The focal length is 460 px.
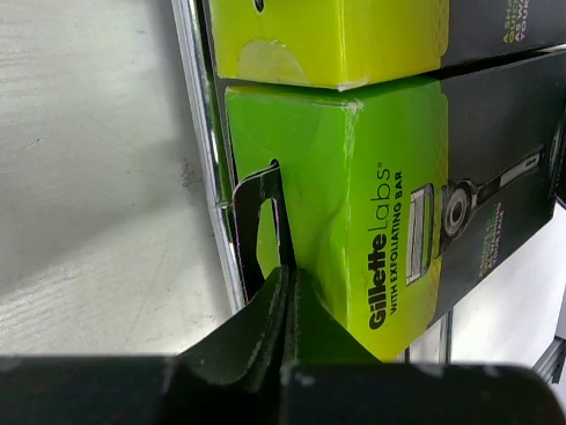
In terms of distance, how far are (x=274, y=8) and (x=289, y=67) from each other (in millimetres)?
15

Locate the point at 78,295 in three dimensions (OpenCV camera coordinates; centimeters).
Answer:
(-7.4, 3.0, 16.8)

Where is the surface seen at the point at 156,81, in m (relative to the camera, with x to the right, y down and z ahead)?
(-0.045, -0.047, 0.167)

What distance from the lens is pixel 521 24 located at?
16.8cm

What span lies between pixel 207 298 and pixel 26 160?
0.313 feet

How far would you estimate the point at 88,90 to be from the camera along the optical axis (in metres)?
0.153

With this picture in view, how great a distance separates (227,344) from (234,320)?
0.045ft

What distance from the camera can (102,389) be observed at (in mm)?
33

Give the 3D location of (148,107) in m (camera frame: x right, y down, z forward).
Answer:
(-0.048, -0.038, 0.168)

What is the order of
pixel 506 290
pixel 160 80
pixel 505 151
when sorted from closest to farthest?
pixel 160 80 → pixel 505 151 → pixel 506 290

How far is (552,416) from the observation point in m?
0.030

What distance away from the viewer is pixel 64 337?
0.168 meters

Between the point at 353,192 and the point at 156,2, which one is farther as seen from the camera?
the point at 156,2

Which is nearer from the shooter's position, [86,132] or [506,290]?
[86,132]

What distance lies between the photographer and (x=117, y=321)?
0.594 ft

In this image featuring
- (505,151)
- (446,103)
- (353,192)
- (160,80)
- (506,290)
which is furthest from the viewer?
(506,290)

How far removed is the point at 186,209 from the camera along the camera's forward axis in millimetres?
190

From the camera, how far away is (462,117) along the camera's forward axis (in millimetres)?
157

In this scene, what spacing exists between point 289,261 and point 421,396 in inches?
4.61

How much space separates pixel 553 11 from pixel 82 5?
182mm

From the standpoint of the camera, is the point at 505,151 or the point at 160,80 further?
the point at 505,151

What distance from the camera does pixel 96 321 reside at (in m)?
0.175

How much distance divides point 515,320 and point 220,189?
514 mm
